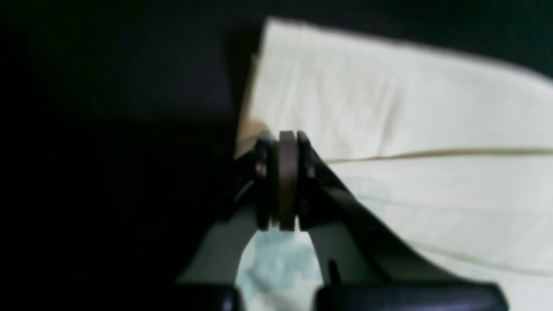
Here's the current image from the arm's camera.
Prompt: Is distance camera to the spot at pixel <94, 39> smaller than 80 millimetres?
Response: no

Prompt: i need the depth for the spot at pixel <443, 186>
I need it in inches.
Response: It's 5.2 inches away.

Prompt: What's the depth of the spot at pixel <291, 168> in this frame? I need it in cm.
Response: Depth: 9.5 centimetres.

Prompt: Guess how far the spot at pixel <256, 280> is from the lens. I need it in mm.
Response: That's 143 millimetres.

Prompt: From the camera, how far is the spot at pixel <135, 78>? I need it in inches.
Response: About 5.4 inches from the camera.

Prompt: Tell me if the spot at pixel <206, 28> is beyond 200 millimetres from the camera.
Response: no

